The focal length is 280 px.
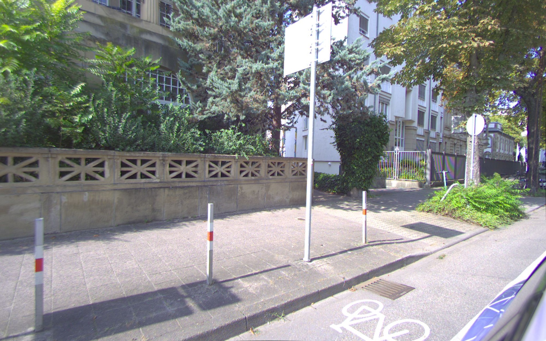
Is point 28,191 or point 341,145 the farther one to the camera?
point 341,145

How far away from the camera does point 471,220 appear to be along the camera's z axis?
7.48 meters

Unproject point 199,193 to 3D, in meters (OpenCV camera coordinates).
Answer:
(-1.59, 0.58, 6.38)

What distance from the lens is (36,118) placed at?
4807mm

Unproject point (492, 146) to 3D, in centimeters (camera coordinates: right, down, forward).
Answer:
(4361, -395, 5506)

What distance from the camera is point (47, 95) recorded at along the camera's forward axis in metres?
5.48

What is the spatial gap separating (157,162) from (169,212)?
3.44ft

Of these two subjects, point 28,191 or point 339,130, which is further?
point 339,130

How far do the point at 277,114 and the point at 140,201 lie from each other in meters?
5.05

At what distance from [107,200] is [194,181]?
173 centimetres

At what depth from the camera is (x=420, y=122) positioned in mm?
29665

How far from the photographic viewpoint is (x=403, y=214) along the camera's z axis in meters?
7.87

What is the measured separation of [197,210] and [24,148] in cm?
319

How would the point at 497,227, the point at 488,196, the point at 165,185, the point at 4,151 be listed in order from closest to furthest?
the point at 4,151 < the point at 165,185 < the point at 497,227 < the point at 488,196

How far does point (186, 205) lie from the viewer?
20.3 feet

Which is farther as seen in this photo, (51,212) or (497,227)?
(497,227)

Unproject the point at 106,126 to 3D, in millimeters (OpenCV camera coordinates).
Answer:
(-2963, -715, 5126)

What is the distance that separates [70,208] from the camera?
4.80 m

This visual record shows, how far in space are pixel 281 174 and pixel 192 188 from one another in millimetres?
2802

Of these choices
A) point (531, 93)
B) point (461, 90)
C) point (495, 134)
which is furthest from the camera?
point (495, 134)

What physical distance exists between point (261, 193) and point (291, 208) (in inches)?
37.5

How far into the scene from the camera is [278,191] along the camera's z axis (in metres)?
8.01

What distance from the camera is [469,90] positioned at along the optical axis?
30.5 feet
